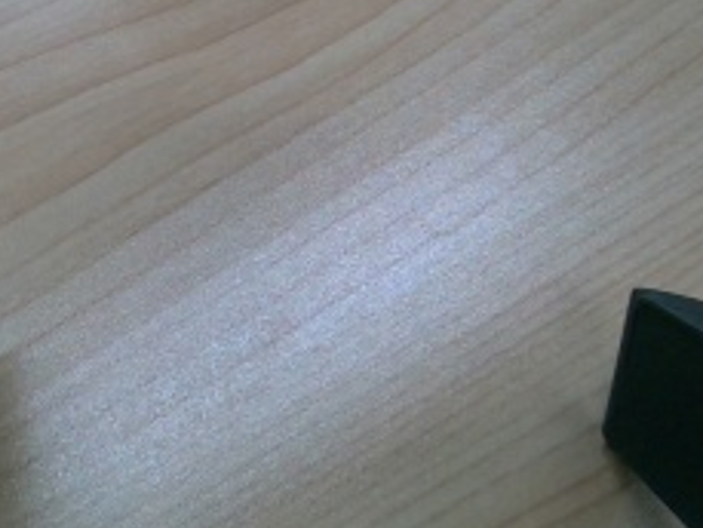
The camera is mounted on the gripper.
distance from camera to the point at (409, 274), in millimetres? 116 mm
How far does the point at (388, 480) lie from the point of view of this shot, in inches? 3.9 in
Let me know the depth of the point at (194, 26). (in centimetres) 13.5 cm
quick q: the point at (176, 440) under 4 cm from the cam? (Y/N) N
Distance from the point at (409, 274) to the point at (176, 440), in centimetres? 4.7 cm
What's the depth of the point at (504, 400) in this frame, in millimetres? 108 mm
